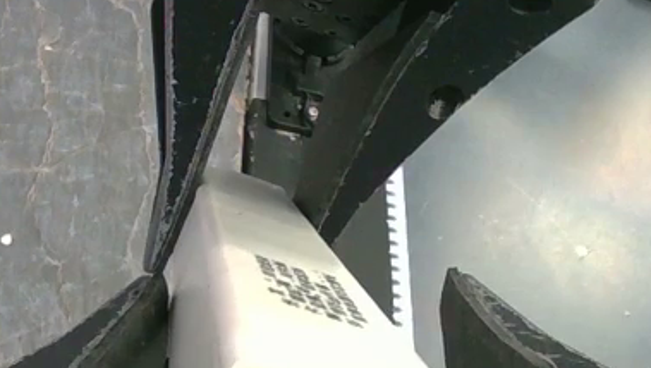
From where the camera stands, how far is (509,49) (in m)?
0.14

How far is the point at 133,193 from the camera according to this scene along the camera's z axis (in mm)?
514

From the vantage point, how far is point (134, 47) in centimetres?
57.7

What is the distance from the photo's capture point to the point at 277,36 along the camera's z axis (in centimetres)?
61.6

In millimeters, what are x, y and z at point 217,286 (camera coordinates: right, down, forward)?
(-14, 14, 99)

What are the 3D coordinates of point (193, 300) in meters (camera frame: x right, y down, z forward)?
(-0.020, 0.017, 0.111)

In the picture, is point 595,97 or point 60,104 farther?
point 595,97

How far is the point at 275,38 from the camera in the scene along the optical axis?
0.61 m

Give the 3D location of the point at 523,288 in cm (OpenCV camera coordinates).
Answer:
(15.9, 8.4, 59.5)

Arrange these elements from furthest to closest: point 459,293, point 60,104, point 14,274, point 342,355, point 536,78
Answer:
point 536,78
point 60,104
point 14,274
point 459,293
point 342,355

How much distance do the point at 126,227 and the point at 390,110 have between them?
14.70 inches

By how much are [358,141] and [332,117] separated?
29mm

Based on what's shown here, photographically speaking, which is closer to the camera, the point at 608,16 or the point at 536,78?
the point at 536,78

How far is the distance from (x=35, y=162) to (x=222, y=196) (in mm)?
378

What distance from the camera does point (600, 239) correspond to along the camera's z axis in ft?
2.15

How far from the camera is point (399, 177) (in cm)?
60.5

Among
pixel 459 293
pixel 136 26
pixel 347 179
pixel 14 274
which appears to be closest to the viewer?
pixel 459 293

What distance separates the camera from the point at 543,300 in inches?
23.54

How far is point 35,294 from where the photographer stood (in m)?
0.46

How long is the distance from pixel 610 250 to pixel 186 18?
23.15 inches

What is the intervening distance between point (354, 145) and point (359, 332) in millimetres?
76

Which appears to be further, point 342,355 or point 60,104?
point 60,104

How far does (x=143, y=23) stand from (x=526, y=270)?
369 millimetres
